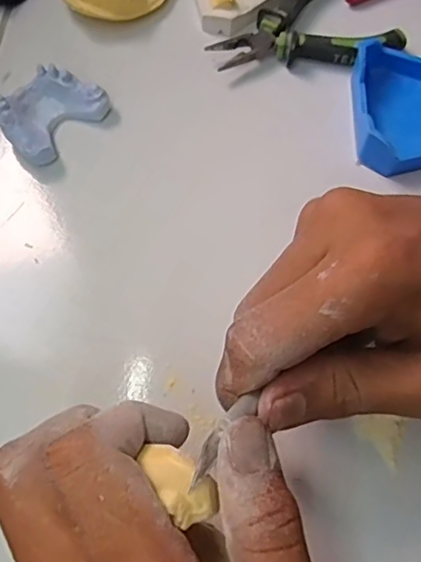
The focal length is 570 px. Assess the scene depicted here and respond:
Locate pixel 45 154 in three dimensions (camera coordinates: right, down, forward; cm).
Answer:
(-8.8, -6.8, 30.4)

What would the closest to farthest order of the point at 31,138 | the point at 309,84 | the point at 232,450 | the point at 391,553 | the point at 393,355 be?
the point at 232,450 < the point at 393,355 < the point at 391,553 < the point at 31,138 < the point at 309,84

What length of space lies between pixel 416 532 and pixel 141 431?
5.50 inches

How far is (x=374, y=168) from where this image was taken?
312mm

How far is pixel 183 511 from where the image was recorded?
0.580 feet

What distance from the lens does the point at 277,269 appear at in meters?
0.214

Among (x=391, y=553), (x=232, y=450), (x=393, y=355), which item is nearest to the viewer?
(x=232, y=450)

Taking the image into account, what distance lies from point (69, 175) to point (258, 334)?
177 mm

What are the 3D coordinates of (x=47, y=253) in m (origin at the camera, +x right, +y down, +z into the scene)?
(-0.083, -0.015, 0.297)

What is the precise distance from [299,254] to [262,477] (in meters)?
0.077

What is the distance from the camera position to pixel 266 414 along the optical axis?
0.634 feet

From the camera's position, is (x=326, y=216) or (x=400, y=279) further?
(x=326, y=216)

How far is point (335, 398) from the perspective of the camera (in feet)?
0.651

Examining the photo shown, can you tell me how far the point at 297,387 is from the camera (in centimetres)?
19.7

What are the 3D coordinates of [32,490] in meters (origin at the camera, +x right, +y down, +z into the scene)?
(-0.053, 0.063, 0.180)

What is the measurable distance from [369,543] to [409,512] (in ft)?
0.076

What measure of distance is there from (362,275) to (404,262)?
0.047 feet

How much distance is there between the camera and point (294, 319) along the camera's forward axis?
0.609 feet

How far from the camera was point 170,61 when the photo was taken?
0.339 metres

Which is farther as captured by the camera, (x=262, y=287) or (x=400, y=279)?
(x=262, y=287)

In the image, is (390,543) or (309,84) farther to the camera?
(309,84)

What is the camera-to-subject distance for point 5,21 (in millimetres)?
358

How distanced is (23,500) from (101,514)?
31 mm
